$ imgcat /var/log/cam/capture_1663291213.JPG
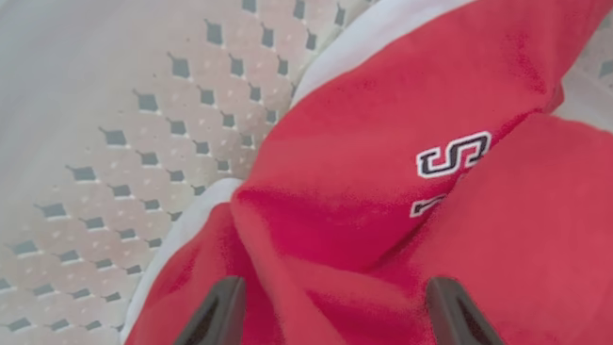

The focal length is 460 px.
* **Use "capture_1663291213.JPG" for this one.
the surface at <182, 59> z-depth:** 13 cm
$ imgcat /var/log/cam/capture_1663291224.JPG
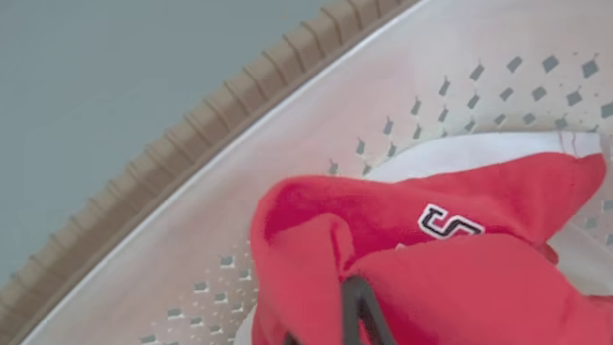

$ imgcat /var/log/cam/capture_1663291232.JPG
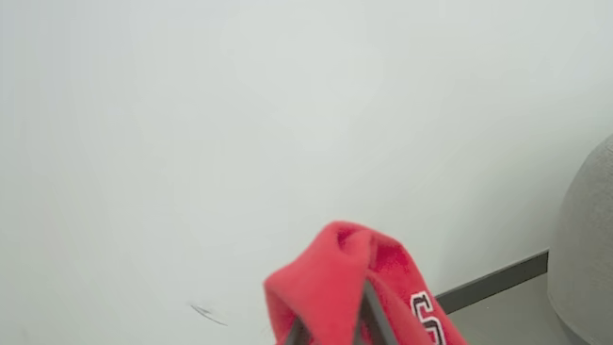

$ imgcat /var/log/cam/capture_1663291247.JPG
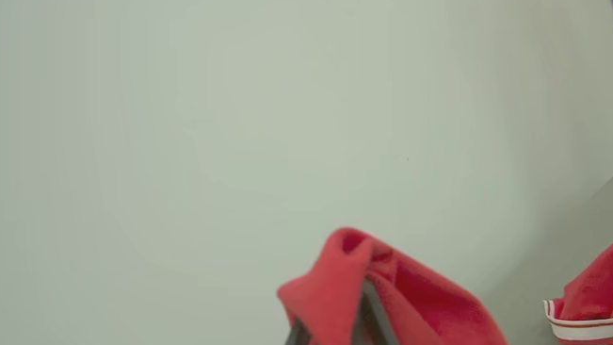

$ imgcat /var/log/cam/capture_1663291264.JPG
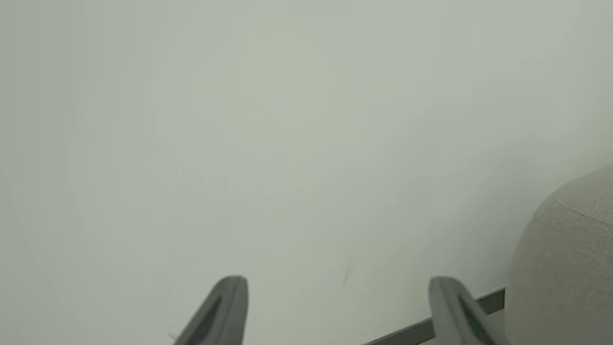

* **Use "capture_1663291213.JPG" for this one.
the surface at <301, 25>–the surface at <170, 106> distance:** 5 cm
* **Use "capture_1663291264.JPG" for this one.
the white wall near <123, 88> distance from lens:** 55 cm
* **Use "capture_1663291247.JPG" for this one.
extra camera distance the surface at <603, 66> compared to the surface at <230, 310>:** 78 cm
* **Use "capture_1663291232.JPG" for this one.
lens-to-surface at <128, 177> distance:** 55 cm
